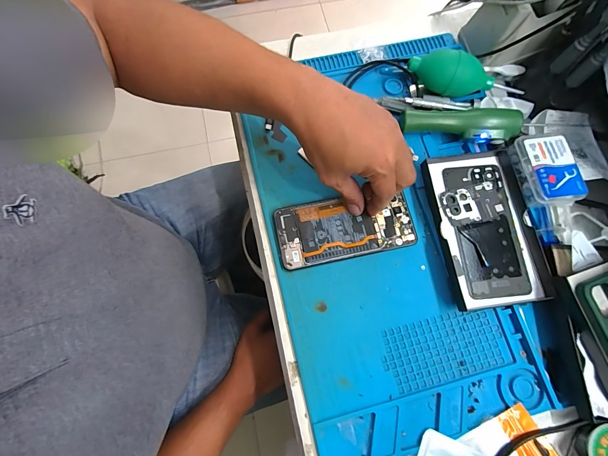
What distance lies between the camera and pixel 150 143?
1.206 m

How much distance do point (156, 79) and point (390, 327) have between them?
36.1 centimetres

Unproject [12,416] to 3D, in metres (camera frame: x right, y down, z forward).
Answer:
(-0.177, 0.114, 0.184)

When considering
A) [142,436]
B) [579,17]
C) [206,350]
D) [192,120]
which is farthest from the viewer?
[192,120]

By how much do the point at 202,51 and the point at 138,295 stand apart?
0.241 metres

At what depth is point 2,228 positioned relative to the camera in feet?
0.665

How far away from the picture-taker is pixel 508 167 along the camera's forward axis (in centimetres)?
37.3

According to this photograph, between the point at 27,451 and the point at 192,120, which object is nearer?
the point at 27,451

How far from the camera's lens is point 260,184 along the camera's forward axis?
1.232 ft

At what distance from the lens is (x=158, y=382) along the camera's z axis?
30.7 cm

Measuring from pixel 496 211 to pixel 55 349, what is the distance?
0.442 m

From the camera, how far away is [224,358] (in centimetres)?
48.0

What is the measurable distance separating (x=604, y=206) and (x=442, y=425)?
0.325 meters

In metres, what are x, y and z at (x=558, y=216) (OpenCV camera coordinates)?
(0.318, -0.015, 0.380)

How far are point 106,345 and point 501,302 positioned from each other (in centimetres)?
39.3

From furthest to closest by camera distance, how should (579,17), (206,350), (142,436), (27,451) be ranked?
(206,350) → (579,17) → (142,436) → (27,451)

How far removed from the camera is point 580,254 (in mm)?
334

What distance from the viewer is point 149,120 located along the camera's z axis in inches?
47.00

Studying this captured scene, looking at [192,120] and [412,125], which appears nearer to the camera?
[412,125]

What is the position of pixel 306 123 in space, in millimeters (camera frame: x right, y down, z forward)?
(2, -93, 272)

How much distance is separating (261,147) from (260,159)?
1.7 cm

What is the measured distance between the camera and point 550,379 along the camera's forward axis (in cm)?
32.2
